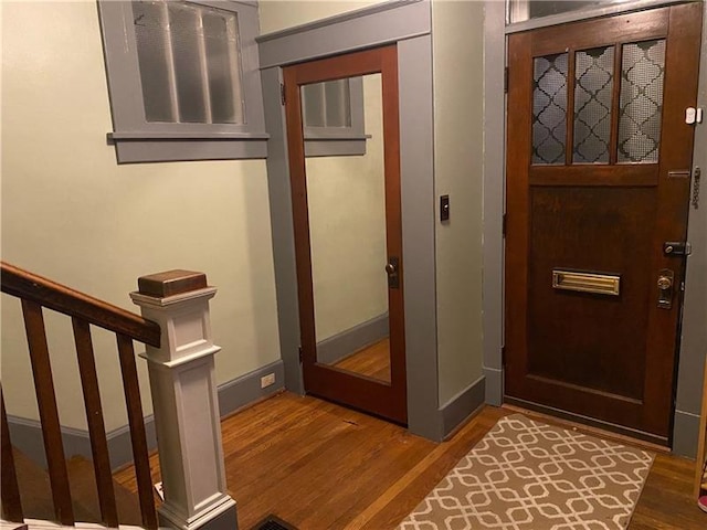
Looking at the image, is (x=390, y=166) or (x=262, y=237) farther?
(x=262, y=237)

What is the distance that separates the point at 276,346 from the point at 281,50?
1836mm

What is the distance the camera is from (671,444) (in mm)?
2615

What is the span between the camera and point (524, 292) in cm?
296

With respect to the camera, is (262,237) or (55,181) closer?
(55,181)

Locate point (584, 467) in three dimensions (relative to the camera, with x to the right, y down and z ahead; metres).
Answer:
(1.11, 0.98, 2.51)

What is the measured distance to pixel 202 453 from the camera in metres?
1.76

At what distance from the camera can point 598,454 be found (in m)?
2.62

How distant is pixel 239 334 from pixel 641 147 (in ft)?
7.89

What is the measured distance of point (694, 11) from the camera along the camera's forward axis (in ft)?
7.38

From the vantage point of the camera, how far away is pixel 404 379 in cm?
288

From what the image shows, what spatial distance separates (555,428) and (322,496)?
1349mm

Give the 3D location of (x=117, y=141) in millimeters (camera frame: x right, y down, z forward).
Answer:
(-1141, -596, 2527)

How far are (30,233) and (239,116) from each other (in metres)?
1.32

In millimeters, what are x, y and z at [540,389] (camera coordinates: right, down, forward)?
(1077, 715, 3006)

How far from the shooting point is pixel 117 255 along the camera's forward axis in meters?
2.59

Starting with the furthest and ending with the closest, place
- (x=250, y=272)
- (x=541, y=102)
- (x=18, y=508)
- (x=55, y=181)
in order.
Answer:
(x=250, y=272), (x=541, y=102), (x=55, y=181), (x=18, y=508)

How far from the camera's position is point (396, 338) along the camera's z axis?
2.89 metres

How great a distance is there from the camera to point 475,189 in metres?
2.92

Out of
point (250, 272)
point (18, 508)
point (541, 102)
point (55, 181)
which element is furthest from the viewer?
point (250, 272)

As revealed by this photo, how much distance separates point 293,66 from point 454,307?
164cm

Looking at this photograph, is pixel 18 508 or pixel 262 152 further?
pixel 262 152

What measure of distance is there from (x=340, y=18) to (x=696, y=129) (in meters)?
1.77
